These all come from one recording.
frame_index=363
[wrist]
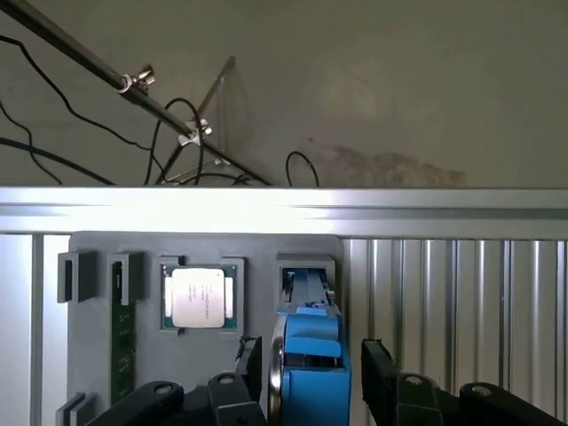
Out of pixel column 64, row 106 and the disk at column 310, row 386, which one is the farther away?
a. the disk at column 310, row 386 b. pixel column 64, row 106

b

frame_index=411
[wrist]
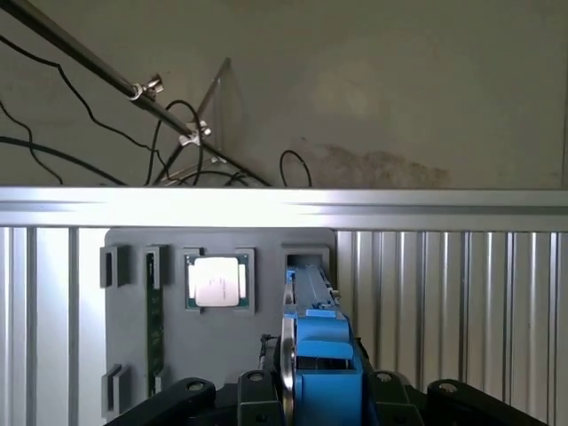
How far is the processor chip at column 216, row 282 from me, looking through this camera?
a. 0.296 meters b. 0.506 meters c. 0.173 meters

a

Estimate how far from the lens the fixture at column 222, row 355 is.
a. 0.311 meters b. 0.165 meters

a

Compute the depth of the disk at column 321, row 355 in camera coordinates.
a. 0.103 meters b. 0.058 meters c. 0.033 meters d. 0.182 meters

a

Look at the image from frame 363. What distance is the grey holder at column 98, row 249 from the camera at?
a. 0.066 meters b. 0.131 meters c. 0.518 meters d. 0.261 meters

d

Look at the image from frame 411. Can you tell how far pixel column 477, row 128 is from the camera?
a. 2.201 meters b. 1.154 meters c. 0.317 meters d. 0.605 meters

b

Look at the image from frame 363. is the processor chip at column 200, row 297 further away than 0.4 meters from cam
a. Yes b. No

b

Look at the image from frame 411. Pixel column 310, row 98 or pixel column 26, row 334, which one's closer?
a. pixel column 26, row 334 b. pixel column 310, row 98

a

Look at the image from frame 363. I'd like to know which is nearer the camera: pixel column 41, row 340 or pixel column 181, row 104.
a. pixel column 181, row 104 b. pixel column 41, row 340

b

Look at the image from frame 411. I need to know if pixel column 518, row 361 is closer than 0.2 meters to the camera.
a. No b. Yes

a

